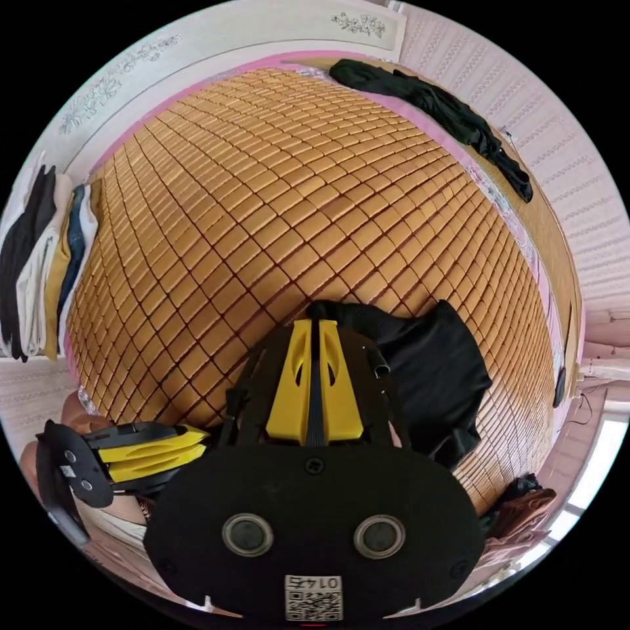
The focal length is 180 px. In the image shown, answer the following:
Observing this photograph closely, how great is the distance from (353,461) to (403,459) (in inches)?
0.62

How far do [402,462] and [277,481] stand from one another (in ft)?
0.121

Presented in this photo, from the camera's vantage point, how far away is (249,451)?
4.6 centimetres

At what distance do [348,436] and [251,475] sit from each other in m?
0.035

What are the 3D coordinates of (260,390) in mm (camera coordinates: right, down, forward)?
(-22, 29, 72)

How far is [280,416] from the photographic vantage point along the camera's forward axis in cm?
6.3

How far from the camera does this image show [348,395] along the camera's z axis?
7.1 cm

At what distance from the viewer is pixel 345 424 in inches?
2.37

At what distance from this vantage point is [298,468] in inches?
1.67

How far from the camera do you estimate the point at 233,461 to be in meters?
0.043

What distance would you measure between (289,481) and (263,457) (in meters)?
0.011

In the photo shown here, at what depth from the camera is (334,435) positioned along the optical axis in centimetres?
5.7

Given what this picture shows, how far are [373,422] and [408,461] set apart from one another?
0.066ft

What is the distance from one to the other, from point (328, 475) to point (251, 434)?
0.031 metres

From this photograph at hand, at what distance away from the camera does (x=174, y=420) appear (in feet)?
0.561

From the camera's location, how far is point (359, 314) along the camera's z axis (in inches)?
7.27

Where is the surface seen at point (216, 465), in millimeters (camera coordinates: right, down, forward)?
(-29, 44, 41)

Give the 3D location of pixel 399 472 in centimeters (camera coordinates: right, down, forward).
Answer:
(2.5, 4.4, 3.9)
